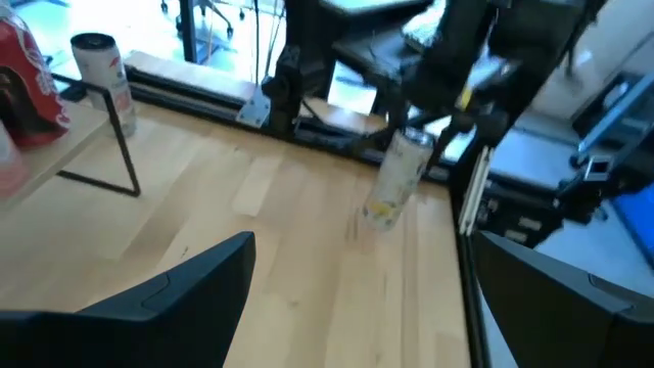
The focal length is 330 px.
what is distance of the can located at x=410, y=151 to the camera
Looks like 42.7 centimeters.
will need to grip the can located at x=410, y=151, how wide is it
roughly 5.5 centimeters
